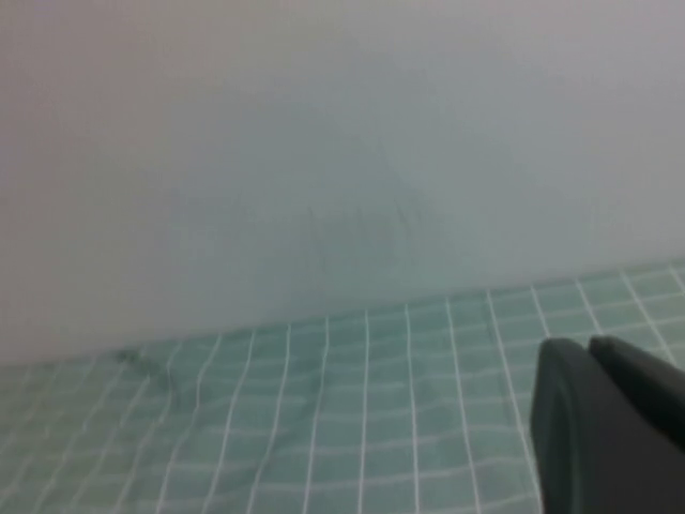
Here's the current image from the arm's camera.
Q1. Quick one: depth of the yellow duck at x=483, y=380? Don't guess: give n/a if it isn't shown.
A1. n/a

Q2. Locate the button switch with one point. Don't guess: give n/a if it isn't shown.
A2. n/a

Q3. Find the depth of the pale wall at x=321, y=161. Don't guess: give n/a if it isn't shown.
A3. Looking through the camera, the pale wall at x=321, y=161 is about 673 mm away.

